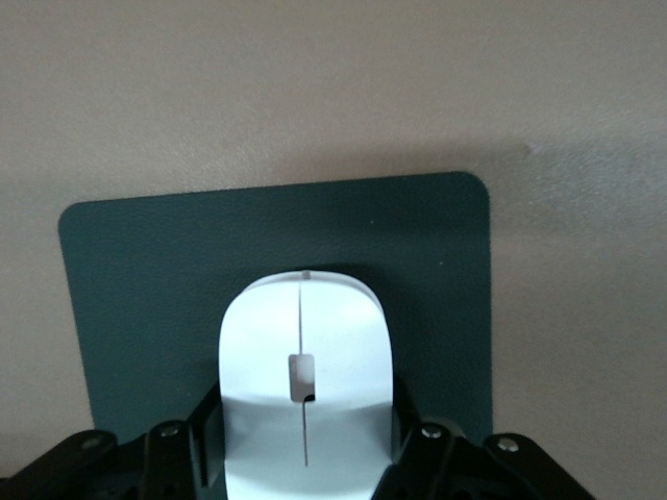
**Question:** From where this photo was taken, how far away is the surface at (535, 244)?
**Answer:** Approx. 14.7 cm.

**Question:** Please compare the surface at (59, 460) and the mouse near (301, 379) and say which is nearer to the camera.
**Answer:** The surface at (59, 460).

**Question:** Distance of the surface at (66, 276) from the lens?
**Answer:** Approx. 15.8 cm.

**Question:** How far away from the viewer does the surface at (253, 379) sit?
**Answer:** Approx. 12.7 cm.

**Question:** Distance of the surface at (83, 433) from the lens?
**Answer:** Approx. 10.9 cm.

